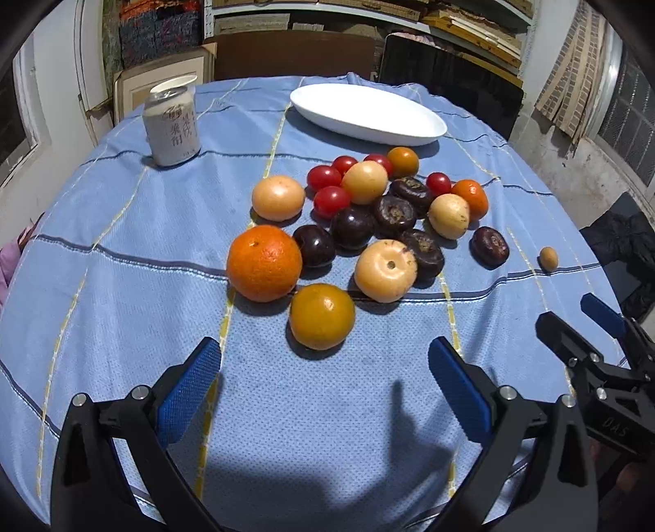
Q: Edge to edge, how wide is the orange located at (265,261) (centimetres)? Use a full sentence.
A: From the image, the width of the orange located at (265,261) is estimated at 4.5cm.
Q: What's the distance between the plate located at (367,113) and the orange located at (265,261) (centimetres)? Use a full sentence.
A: The estimated distance from the orange located at (265,261) to the plate located at (367,113) is 37.9cm.
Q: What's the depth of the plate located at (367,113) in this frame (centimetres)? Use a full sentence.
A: The plate located at (367,113) lies at roughly 37.7cm from the camera.
